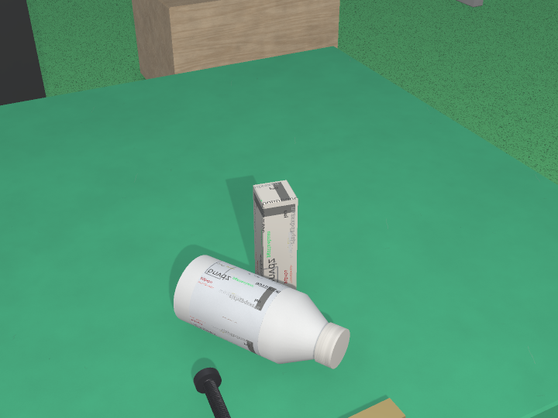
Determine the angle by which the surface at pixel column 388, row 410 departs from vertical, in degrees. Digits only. 90
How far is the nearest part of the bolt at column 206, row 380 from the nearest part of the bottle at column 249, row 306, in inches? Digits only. 1.0
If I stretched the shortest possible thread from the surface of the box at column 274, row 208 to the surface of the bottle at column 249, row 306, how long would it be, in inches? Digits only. 0.3
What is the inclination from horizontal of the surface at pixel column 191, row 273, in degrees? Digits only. 24
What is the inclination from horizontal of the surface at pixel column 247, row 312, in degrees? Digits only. 46
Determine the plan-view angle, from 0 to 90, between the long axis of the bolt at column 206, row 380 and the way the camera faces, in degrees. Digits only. 22
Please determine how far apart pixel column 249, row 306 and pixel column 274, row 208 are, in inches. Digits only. 3.0
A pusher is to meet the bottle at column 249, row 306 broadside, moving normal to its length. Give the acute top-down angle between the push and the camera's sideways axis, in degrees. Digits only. 58
